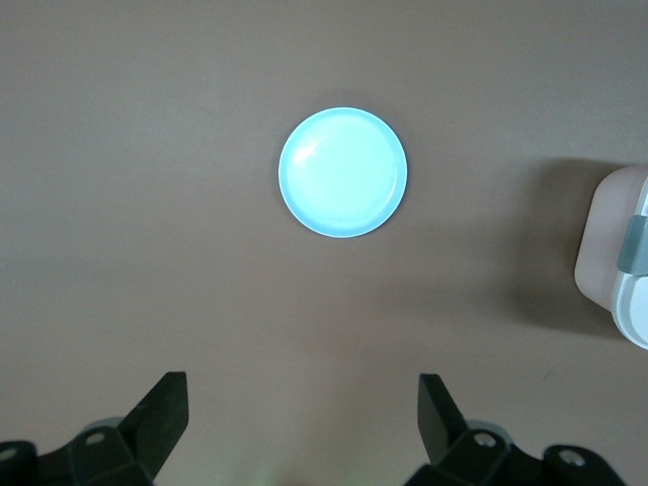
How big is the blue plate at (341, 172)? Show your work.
True size ≈ 18.6 cm
Edge pixels: (343, 107), (343, 237)
Apparent size = 237 - 107 = 130 px
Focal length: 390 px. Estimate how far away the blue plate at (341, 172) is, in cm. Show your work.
Distance from the camera = focal length × true size / apparent size = 390 × 18.6 / 130 = 55.8 cm
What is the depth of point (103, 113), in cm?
59.1
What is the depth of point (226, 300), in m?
0.629
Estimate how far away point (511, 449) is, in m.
0.107
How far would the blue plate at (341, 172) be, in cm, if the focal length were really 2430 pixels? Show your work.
Distance from the camera = focal length × true size / apparent size = 2430 × 18.6 / 130 = 347.7 cm
